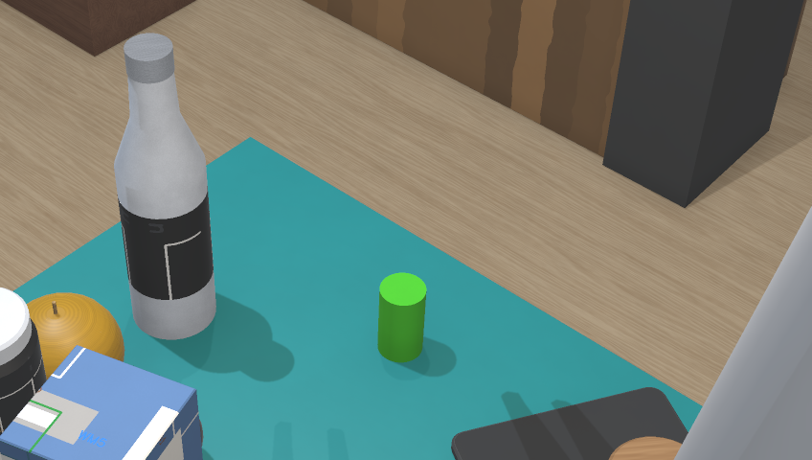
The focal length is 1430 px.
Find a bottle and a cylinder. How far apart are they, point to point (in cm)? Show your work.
Bottle: pixel (163, 200), depth ≈ 92.8 cm
Cylinder: pixel (401, 317), depth ≈ 97.8 cm
Offset in the image plane ≈ 17.4 cm
Depth offset = 97.8 − 92.8 = 5.0 cm
Straight-line distance = √(offset in the image plane² + depth offset²) = √(17.4² + 5.0²) = 18.1 cm
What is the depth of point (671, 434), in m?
0.959
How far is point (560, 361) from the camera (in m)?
1.015
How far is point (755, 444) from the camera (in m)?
0.362
